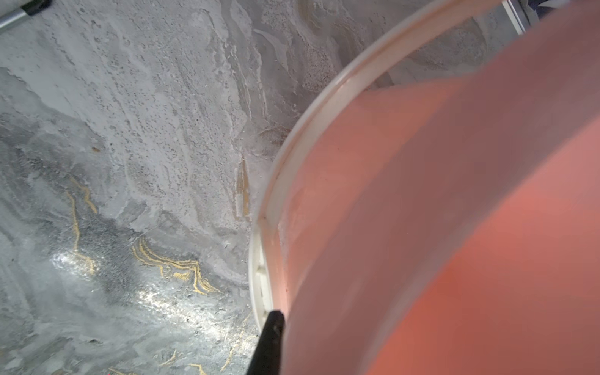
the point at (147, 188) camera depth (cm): 19
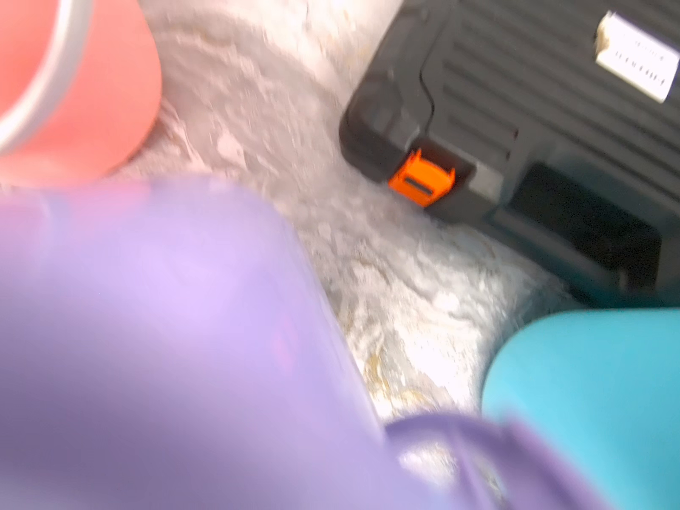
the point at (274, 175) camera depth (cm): 25
